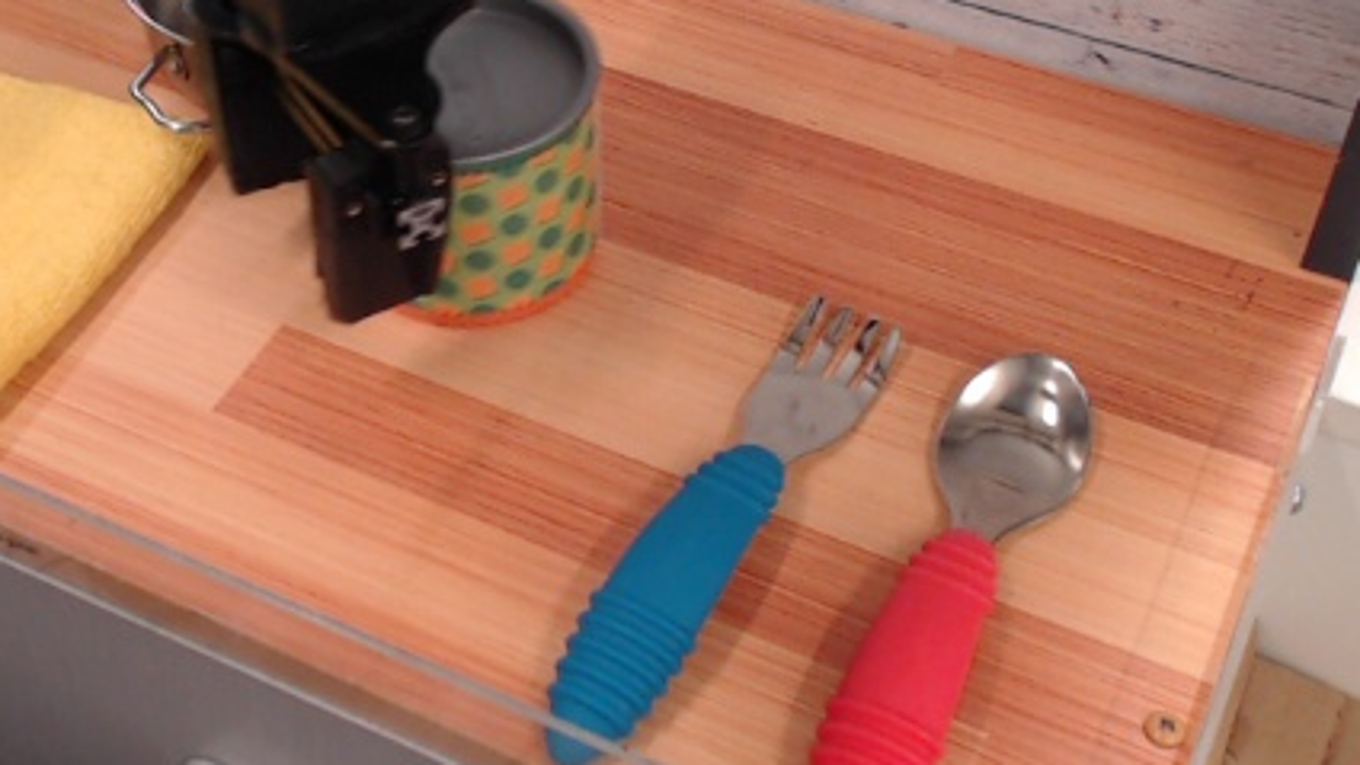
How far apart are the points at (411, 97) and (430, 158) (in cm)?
1.9
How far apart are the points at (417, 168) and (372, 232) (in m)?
0.02
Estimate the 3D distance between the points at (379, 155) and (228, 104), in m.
0.07
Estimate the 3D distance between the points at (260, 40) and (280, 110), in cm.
5.8
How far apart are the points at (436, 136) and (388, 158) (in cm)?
1.2
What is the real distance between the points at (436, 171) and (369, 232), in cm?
1.9
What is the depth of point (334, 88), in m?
0.40
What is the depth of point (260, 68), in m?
0.46
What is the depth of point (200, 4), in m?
0.45
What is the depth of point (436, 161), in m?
0.41
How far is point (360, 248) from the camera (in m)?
0.42
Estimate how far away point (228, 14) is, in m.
0.45
